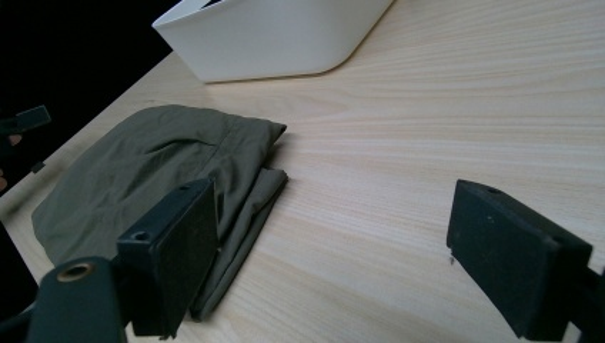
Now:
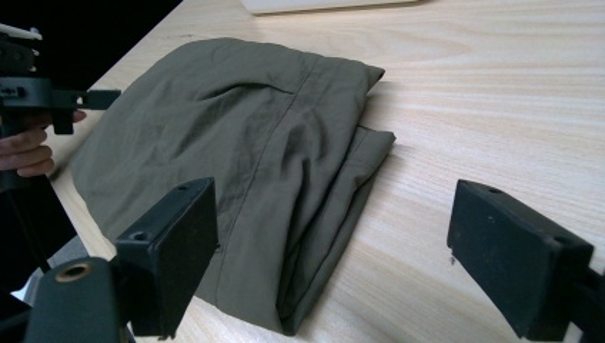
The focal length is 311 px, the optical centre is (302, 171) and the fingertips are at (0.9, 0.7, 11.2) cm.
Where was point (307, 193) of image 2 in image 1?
[221, 218]
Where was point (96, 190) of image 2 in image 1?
[54, 234]
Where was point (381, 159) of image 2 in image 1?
[275, 189]
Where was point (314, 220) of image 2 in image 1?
[227, 237]
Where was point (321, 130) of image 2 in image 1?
[233, 171]
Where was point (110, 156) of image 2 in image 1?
[69, 203]
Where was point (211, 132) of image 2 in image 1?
[152, 177]
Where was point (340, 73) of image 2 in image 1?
[251, 129]
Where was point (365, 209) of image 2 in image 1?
[264, 227]
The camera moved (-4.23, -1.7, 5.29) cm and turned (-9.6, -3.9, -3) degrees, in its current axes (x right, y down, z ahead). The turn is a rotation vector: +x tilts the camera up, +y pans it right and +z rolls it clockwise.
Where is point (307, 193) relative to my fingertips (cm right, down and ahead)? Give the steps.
In image 1: (221, 218)
Lens distortion: small
With the camera's turn undone = (221, 218) rotated by (9.6, 3.9, 3) degrees = (243, 162)
Parallax in x = 243 - 307 = -64 px
Pixels from centre = 243 - 302 = -59 px
Depth = (focal length * move right - pixels from centre * move ahead) / parallax = (311 * (-4.23) - (-59) * 5.29) / (-64) = (-1315.53 - (-312.11)) / (-64) = -1003.42 / (-64) = 15.7 cm
Right of the camera = (x - centre x) * depth / focal length = (307 - 302) * 15.7 / 311 = 0.3 cm
Down from the camera = (y - centre y) * depth / focal length = (193 - 171) * 15.7 / 311 = 1.1 cm
From the fingertips = (right, down, depth) - fingertips = (0.3, 1.1, 15.7) - (0.9, 0.7, 11.2) = (-0.6, 0.4, 4.5) cm
Between the fingers? no
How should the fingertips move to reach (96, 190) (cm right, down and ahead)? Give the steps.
In image 1: (54, 234)
Lens distortion: small
With the camera's turn undone = (54, 234) rotated by (9.6, 3.9, 3) degrees = (89, 168)
Parallax in y = 168 - 190 = -22 px
Pixels from centre = 168 - 171 = -3 px
Depth = (focal length * move down - pixels from centre * move ahead) / parallax = (311 * (-1.7) - (-3) * 5.29) / (-22) = (-528.7 - (-15.87)) / (-22) = -512.83 / (-22) = 23.3 cm
Right of the camera ≈ -15.6 cm
Down from the camera ≈ 1.5 cm
From the fingertips = (right, down, depth) - fingertips = (-15.6, 1.5, 23.3) - (0.9, 0.7, 11.2) = (-16.5, 0.8, 12.1) cm
Between the fingers? no
